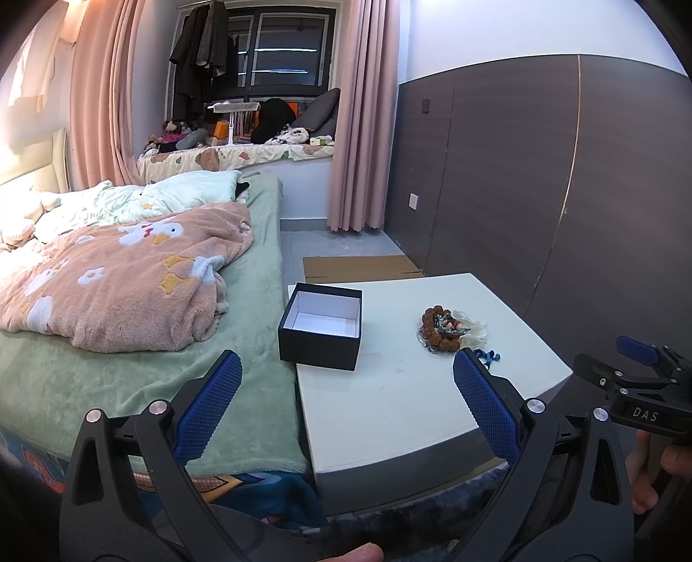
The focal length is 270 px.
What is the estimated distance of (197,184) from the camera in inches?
34.36

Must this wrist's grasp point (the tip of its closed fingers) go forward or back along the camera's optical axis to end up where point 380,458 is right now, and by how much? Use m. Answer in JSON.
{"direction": "forward", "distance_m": 0.106}

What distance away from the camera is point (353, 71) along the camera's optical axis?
4.449ft

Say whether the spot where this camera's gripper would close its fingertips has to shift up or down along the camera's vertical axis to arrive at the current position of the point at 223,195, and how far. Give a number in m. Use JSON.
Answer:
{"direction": "up", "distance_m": 0.331}

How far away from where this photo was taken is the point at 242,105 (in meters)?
1.536

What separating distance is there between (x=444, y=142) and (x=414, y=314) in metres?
1.147

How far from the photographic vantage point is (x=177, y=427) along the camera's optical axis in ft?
0.190

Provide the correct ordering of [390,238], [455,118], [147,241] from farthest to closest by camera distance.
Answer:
1. [390,238]
2. [455,118]
3. [147,241]

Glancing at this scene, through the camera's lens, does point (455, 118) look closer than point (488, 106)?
No

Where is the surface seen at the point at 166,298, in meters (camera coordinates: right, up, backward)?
(-0.276, -0.033, -0.341)

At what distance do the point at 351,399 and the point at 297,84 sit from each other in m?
2.927

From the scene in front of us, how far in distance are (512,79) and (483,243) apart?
73.7 centimetres

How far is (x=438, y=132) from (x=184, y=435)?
1.573 m

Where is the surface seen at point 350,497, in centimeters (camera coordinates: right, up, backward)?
(0.6, -33.5, -30.0)

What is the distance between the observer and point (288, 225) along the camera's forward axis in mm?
1981

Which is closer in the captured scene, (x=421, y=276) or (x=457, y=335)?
(x=457, y=335)

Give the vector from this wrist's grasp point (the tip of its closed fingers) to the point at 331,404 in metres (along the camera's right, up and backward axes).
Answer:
(-0.018, -0.122, -0.169)

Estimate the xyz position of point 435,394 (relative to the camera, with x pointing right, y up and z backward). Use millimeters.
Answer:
(121, -158, -320)

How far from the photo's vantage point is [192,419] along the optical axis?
6.5 centimetres

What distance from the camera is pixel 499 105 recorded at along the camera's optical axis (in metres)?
0.791

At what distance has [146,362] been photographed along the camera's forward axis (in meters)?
0.303

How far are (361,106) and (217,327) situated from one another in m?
1.704

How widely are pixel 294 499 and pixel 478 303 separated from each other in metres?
0.492

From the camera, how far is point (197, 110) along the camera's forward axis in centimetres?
169.9

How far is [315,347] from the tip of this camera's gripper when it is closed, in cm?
21.6

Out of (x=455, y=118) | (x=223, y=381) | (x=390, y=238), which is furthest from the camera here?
(x=390, y=238)

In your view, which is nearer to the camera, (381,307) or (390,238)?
(381,307)
